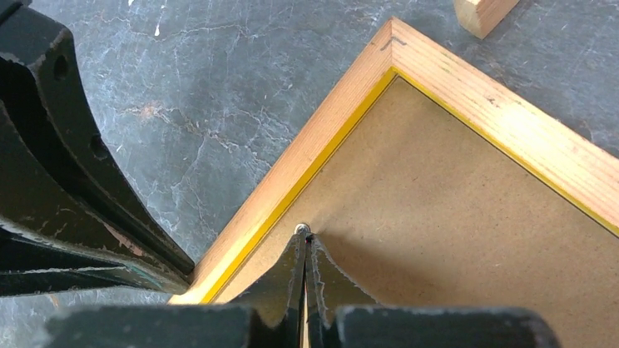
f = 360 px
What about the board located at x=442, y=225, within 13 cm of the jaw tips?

yes

